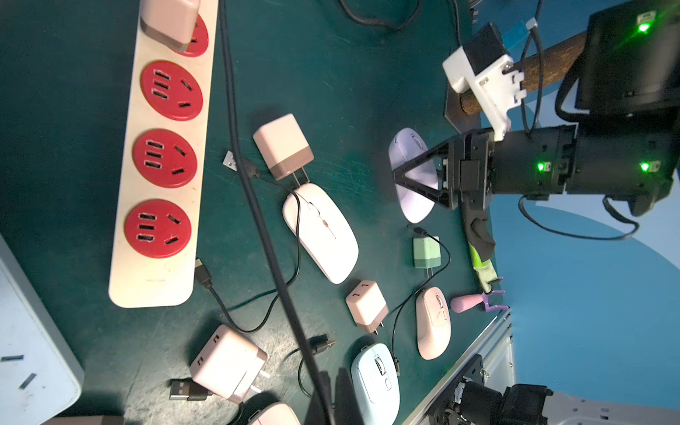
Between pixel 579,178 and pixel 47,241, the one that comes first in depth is pixel 47,241.
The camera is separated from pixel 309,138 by 277 millimeters.
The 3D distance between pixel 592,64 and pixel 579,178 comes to 75 millimeters.
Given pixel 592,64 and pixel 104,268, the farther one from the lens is pixel 592,64.
